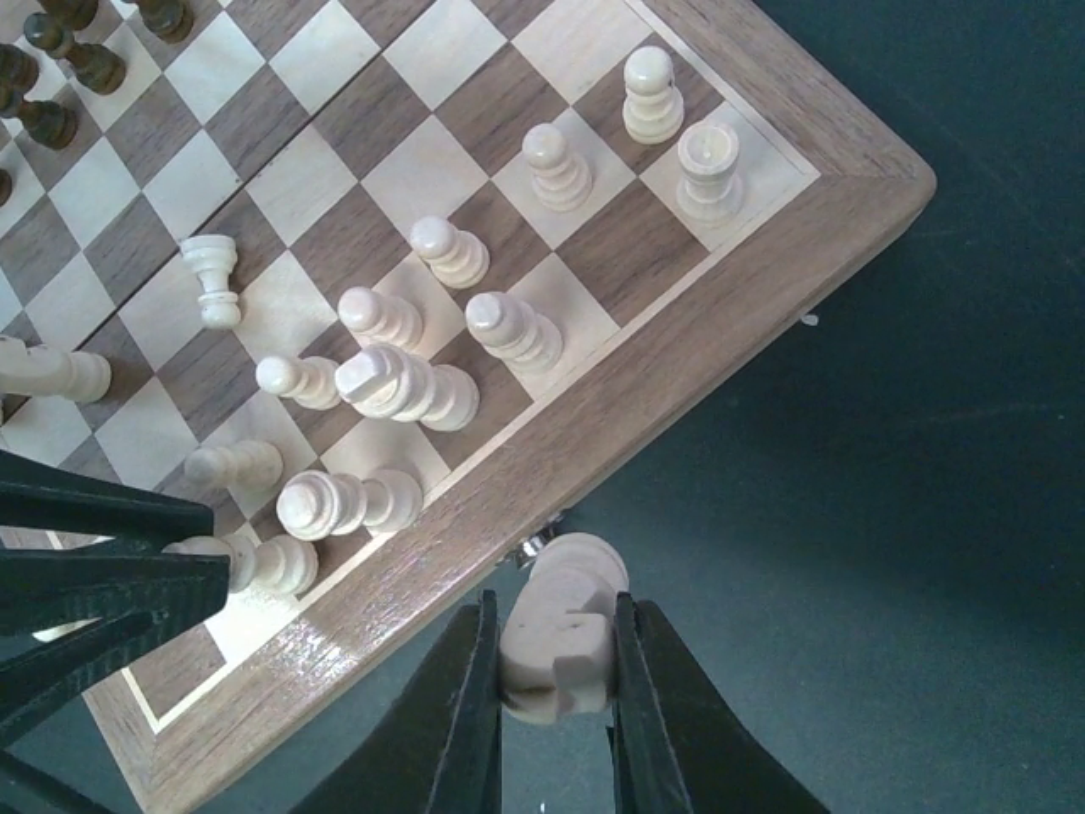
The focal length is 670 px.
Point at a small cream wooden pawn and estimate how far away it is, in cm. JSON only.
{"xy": [322, 504], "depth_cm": 14.4}
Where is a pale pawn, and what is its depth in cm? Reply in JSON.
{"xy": [458, 258], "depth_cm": 17.9}
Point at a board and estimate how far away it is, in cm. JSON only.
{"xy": [416, 117], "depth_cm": 20.0}
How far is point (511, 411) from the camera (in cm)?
18.4
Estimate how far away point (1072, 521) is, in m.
0.168
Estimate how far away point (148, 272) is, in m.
0.220
